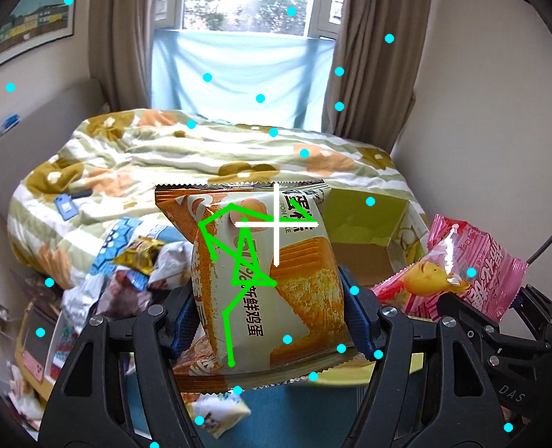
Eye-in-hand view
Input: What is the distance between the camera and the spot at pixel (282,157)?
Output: 92.9 cm.
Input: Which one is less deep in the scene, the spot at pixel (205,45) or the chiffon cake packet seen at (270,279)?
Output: The chiffon cake packet seen at (270,279).
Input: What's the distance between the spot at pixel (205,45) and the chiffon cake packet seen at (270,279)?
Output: 147.9 cm.
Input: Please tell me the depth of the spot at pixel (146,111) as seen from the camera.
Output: 98.9 cm.
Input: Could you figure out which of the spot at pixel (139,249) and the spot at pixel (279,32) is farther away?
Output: The spot at pixel (279,32).
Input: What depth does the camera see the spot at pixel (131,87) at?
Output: 94.9 cm.
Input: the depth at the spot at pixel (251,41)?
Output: 98.1 cm.
